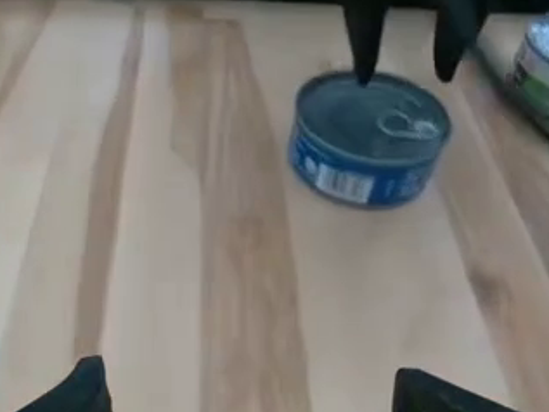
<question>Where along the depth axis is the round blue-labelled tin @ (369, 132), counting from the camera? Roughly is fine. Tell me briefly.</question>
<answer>In camera coordinates, the round blue-labelled tin @ (369, 132) has a depth of 12 inches.</answer>
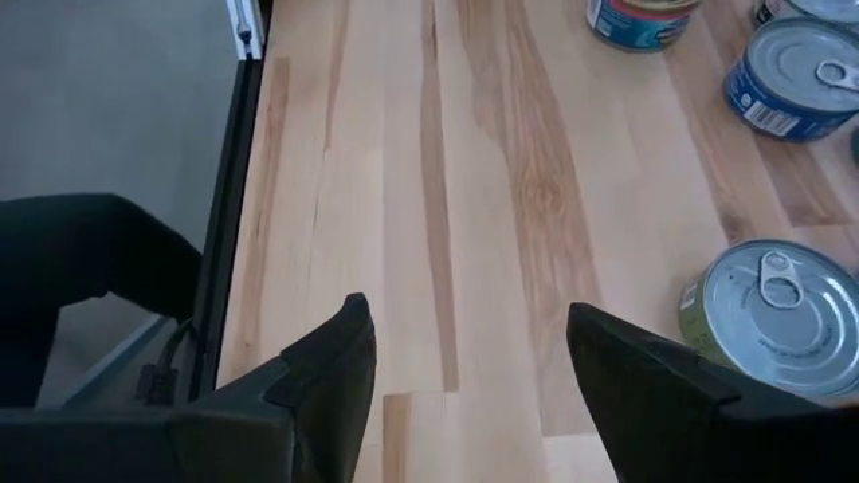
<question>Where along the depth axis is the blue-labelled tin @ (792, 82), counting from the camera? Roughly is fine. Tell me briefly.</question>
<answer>In camera coordinates, the blue-labelled tin @ (792, 82) has a depth of 11 inches.</answer>
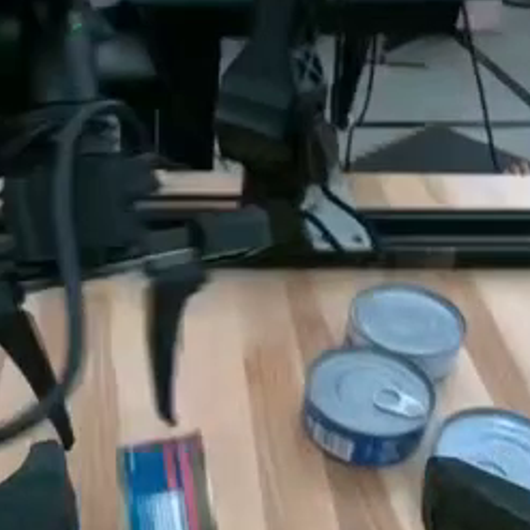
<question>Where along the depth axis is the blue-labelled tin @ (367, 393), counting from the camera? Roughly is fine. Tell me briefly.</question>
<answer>In camera coordinates, the blue-labelled tin @ (367, 393) has a depth of 18 inches.</answer>
